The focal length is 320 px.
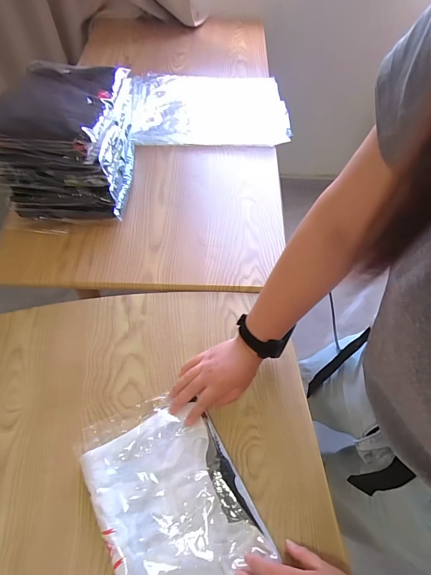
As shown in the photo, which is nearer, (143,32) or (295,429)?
(295,429)

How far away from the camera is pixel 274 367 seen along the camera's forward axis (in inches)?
20.80

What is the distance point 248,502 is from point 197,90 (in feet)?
3.362

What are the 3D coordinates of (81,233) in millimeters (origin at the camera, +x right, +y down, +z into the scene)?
(-279, -108, 688)

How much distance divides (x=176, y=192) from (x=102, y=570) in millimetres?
690

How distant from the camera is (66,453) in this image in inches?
17.81

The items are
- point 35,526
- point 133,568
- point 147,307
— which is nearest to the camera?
point 133,568

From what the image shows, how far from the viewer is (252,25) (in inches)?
50.45

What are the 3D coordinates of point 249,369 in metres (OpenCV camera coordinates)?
(0.051, 0.125, 0.466)

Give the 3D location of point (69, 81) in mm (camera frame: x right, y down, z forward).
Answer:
(-267, -372, 635)

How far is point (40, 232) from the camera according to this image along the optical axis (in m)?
0.678

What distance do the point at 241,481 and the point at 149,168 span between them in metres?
0.708

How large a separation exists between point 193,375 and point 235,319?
5.87 inches

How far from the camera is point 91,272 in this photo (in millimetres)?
628

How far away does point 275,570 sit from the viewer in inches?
13.67

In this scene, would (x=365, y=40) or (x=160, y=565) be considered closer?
(x=160, y=565)

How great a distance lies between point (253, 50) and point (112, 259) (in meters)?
0.967

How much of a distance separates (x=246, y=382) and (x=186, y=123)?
725mm

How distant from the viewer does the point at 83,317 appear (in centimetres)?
57.8

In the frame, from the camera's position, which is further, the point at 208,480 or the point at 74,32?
the point at 74,32

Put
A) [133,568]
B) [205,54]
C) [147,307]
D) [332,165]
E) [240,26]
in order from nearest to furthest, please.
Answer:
[133,568], [147,307], [205,54], [240,26], [332,165]

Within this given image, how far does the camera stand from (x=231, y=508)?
403mm

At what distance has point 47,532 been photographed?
1.294 ft
